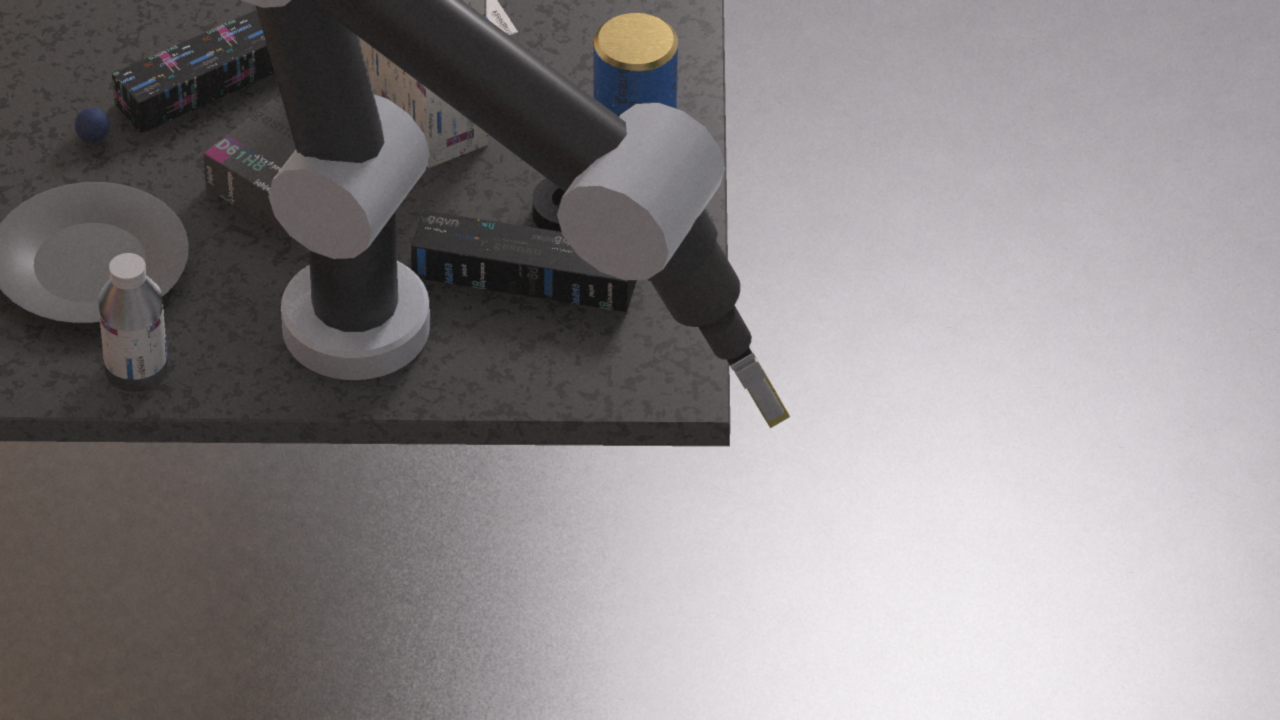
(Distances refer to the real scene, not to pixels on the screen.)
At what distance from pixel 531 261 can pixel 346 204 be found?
0.25 meters

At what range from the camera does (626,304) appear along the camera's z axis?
4.42m

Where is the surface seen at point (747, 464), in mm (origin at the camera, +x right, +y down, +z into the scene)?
(112, 108, 5342)

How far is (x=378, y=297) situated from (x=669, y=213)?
436 mm

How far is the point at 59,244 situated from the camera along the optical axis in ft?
14.67

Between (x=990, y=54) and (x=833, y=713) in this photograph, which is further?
(x=990, y=54)

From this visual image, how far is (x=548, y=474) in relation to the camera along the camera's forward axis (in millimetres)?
5329

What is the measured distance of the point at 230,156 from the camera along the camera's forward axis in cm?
449.4

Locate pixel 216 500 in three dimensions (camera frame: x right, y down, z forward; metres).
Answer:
(-0.436, 0.145, 5.300)

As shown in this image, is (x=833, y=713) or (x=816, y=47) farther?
(x=816, y=47)

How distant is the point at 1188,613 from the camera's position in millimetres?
5206

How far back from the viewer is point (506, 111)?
4.02 meters

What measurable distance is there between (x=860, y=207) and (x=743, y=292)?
7.24 inches

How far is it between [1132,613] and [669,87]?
38.16 inches

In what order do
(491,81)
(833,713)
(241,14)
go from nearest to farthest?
(491,81), (241,14), (833,713)

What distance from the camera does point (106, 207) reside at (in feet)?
14.75

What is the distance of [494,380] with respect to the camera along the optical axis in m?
4.37
